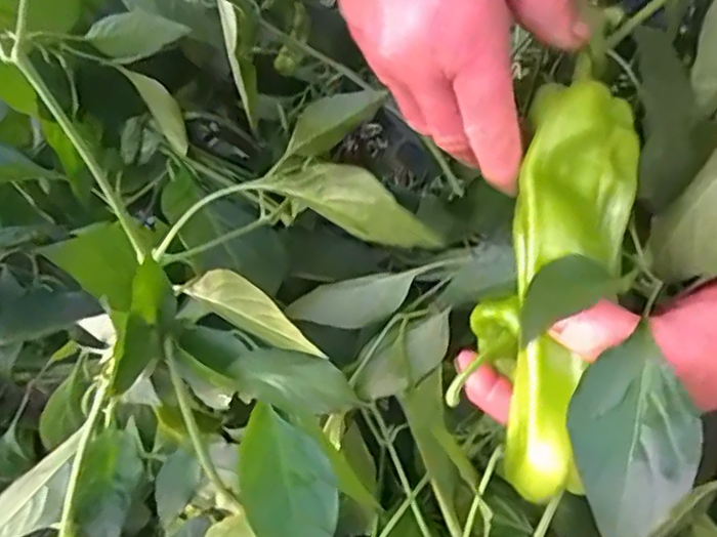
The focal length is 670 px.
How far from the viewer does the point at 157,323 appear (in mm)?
321

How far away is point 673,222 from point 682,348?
85 mm

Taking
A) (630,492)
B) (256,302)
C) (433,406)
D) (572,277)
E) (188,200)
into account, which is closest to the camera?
(630,492)

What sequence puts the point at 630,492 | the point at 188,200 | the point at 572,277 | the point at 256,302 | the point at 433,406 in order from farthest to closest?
1. the point at 188,200
2. the point at 433,406
3. the point at 256,302
4. the point at 572,277
5. the point at 630,492

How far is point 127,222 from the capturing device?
314 millimetres

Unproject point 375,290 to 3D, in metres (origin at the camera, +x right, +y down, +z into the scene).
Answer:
(0.009, 0.012, 0.358)

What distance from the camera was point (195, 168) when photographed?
0.422 m

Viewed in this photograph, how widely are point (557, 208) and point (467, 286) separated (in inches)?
3.35

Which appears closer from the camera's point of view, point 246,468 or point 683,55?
point 246,468

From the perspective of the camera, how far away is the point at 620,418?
242mm

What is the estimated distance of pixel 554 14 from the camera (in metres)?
0.280

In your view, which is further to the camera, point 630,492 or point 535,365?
point 535,365

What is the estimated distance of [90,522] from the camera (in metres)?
0.337

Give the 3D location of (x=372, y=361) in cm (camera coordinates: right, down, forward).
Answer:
(0.7, 4.8, 34.7)

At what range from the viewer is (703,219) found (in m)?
0.301

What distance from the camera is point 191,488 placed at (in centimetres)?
36.5

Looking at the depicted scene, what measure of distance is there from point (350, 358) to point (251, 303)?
0.072 meters

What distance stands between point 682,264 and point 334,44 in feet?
1.150

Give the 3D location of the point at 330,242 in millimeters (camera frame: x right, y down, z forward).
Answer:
(-17, -16, 410)

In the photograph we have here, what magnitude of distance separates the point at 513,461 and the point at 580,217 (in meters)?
0.104

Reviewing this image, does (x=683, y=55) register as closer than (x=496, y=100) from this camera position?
No

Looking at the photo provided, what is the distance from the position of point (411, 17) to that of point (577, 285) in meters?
0.122

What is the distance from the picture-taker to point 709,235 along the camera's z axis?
0.298 m
